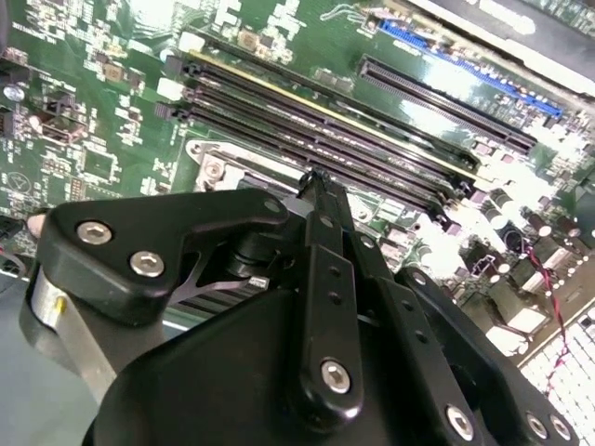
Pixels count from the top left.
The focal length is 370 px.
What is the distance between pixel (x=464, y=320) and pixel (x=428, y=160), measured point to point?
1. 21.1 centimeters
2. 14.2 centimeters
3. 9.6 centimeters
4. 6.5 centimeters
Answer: 3.
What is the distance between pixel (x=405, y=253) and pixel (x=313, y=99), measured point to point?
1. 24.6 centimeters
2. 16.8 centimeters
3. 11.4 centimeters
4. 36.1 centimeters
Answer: 3.
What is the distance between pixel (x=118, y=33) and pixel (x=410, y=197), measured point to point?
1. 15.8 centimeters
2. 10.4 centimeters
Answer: 1.
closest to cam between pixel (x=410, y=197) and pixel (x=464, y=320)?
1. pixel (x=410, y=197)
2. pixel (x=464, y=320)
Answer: 2.
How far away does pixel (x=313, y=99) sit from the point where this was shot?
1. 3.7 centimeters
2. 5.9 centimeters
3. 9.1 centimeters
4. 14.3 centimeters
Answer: 4.
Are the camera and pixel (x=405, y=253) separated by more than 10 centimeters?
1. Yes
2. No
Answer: 1.
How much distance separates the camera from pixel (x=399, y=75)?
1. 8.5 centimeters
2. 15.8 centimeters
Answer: 2.
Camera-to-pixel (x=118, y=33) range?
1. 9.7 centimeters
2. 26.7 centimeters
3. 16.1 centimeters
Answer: 3.
